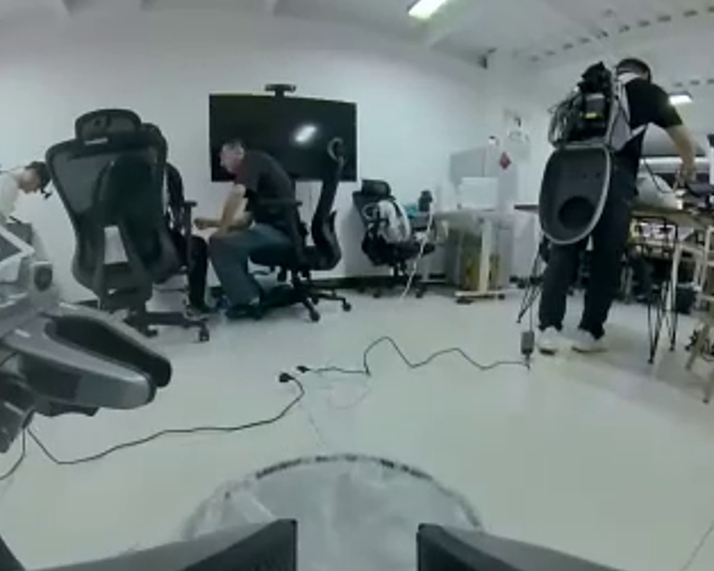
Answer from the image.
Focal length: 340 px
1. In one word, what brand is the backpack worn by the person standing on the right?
Unknown
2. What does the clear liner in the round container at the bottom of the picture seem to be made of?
Thin plastic
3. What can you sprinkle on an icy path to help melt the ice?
Salt
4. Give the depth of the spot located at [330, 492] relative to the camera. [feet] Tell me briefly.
Approximately 0.9 feet.
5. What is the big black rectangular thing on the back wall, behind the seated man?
It is a large flat screen that looks switched off.
